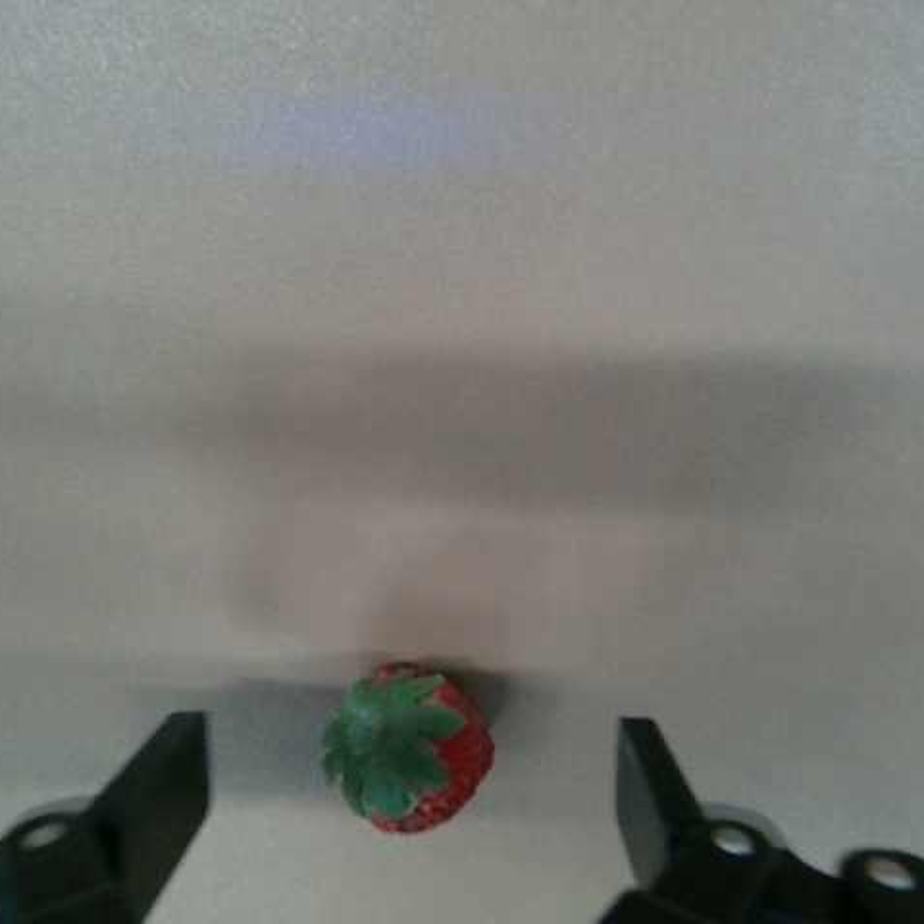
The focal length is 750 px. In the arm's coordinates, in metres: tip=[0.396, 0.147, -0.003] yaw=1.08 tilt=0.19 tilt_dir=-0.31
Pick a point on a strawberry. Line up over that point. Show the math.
Strawberry: at (407, 745)
Going straight down, the gripper lands at: (419, 736)
Offset right in the picture ~ -0.002 m
Offset up in the picture ~ 0.012 m
Picture right, in the arm's axes = (cos(yaw), sin(yaw)) = (cos(1.08), sin(1.08)) = (0.471, 0.882)
Picture up, in the arm's axes = (-sin(yaw), cos(yaw)) = (-0.882, 0.471)
Move = offset right * picture right + offset up * picture up = -0.002 * (0.471, 0.882) + 0.012 * (-0.882, 0.471) = (-0.012, 0.004) m
Goal = tip + move = (0.396, 0.147) + (-0.012, 0.004) = (0.384, 0.151) m
Distance to move = sqrt((-0.012)**2 + 0.004**2) = 0.013 m
Already lined up (within 0.02 m)? 0.013 < 0.02, so yes
